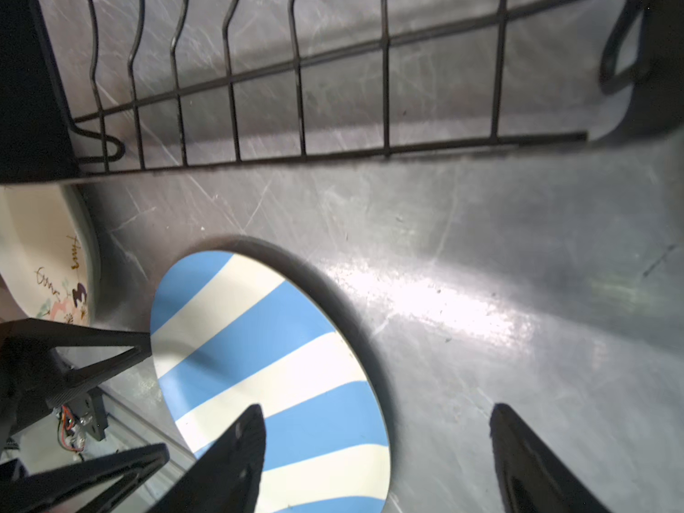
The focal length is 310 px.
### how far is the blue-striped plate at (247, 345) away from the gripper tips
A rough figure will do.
I'd put it at 14 cm.

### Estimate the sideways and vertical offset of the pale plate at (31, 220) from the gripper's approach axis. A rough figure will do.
In the gripper's own frame, pointing the fingers straight at the pale plate at (31, 220) calls for a shift of 34 cm to the left and 3 cm down.

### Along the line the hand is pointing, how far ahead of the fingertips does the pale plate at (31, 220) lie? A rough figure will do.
Approximately 22 cm.

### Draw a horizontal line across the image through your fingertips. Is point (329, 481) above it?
No.

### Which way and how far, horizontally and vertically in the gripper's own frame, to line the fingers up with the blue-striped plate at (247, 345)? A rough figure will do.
Move the gripper 8 cm to the left and 6 cm down.

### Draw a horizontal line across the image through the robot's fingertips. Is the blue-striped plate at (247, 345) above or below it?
The blue-striped plate at (247, 345) appears above the robot's fingertips in the image.

